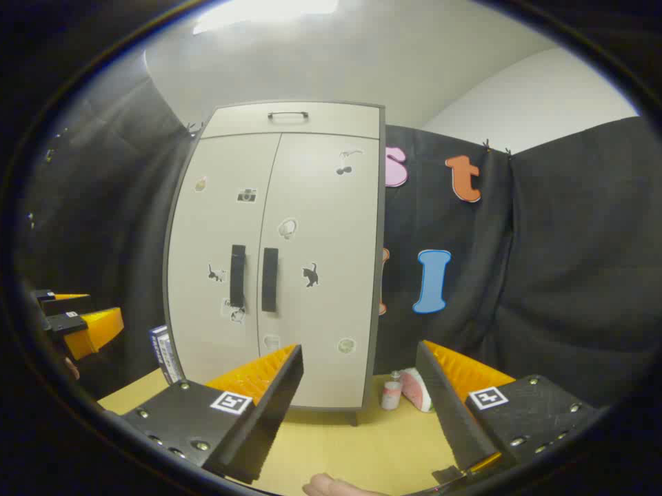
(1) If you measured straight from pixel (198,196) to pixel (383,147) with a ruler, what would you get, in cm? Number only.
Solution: 48.6
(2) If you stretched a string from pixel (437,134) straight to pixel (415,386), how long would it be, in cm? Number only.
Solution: 130.6
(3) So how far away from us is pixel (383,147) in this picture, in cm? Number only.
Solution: 50.4
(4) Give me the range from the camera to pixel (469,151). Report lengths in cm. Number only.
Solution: 88.2
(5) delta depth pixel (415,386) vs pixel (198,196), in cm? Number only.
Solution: 13.0
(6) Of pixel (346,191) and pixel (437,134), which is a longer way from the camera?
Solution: pixel (437,134)
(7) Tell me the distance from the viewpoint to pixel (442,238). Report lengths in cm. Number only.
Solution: 86.3
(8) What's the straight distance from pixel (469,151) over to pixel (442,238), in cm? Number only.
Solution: 58.4
